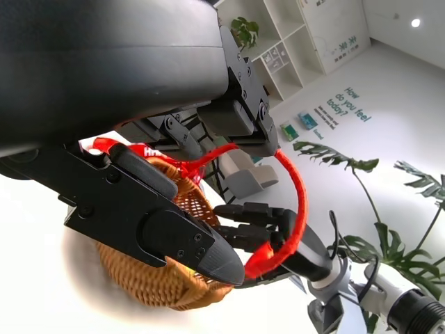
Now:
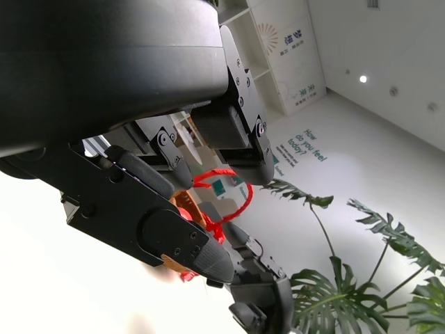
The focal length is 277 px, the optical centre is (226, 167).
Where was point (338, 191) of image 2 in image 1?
[383, 152]
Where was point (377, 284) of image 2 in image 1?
[428, 250]
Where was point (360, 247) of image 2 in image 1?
[408, 211]
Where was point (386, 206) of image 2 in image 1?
[439, 166]
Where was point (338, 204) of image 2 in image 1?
[384, 167]
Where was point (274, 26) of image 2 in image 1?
out of view
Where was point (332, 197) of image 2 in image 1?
[377, 160]
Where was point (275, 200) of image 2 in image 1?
[315, 166]
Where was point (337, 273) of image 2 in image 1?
[383, 240]
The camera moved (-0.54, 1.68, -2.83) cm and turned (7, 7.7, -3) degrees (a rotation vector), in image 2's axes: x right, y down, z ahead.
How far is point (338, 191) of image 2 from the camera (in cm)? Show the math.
Match in image 1: (383, 152)
Lens distortion: small
Corrected for the turn = (383, 152) rotated by (-7, -7.7, 3) degrees = (337, 193)
Disparity in y = 193 − 191 = 2 px, too small to triangulate
Depth by eye ≈ 309.2 cm
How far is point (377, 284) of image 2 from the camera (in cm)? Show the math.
Match in image 1: (428, 250)
Lens distortion: small
Corrected for the turn = (428, 250) rotated by (-7, -7.7, 3) degrees = (378, 289)
Disparity in y = 289 − 284 = 5 px, too small to triangulate
Depth by eye ≈ 228.1 cm
